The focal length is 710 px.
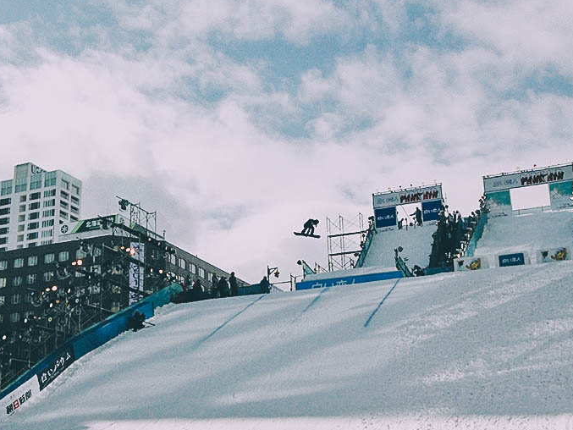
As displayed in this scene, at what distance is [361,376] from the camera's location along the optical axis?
1412 centimetres

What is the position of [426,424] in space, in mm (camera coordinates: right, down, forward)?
(2203, 3311, 11278)

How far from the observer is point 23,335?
27.2 meters

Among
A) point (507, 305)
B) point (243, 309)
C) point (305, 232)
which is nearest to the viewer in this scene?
point (507, 305)

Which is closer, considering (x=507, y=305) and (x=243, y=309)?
(x=507, y=305)

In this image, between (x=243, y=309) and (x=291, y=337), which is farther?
(x=243, y=309)

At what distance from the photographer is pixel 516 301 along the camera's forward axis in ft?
60.2

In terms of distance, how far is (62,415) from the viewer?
14025 mm

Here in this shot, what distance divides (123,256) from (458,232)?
2010cm

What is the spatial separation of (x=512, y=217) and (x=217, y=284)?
90.6 ft

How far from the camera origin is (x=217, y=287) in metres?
26.9

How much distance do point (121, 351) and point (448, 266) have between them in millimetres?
21378

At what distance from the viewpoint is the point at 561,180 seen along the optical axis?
51.6 meters

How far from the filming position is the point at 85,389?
15.7m

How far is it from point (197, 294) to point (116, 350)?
6.96 metres

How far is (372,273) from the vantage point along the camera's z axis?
1248 inches

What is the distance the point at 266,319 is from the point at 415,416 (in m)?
8.90

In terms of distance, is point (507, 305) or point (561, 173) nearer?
point (507, 305)

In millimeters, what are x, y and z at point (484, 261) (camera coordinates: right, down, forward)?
(8962, 2136, 33128)

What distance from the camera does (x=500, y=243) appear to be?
41.9 m

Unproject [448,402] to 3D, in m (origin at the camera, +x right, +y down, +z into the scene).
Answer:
(2.74, 3.20, 12.22)

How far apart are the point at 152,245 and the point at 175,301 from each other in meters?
5.04

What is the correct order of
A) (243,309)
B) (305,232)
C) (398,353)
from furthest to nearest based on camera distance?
1. (305,232)
2. (243,309)
3. (398,353)
